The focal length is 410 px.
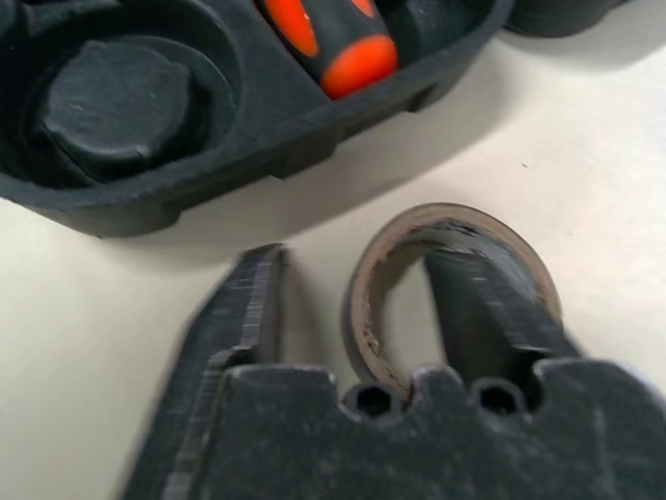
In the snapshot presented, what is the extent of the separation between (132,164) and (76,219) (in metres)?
0.02

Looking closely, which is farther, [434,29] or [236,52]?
[434,29]

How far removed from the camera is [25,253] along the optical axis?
0.326 ft

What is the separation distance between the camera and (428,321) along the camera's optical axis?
10.6cm

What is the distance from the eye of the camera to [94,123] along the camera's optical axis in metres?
0.09

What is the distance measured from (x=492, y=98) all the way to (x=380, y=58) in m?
0.04

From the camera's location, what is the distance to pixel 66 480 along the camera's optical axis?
0.09 m

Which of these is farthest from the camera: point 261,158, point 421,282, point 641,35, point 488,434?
point 641,35

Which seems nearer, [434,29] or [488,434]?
[488,434]

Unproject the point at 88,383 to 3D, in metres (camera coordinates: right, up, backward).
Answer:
(-0.053, -0.031, -0.092)

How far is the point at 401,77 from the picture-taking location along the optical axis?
0.318ft

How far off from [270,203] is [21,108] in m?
0.06

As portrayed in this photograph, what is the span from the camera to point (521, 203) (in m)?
0.12

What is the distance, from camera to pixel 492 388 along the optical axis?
0.06 meters

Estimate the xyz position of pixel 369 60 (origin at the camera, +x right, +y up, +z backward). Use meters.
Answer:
(0.011, 0.046, -0.103)

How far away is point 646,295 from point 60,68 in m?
0.16

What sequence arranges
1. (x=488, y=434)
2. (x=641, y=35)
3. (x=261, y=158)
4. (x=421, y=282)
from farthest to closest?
(x=641, y=35) → (x=421, y=282) → (x=261, y=158) → (x=488, y=434)

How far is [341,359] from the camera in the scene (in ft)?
0.32

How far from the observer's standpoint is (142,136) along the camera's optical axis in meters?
0.09

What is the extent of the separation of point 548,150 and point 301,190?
0.08 m

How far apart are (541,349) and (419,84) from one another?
0.07 meters

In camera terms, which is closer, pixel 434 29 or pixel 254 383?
pixel 254 383

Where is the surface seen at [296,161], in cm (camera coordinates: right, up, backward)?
(-0.8, 2.1, -10.5)
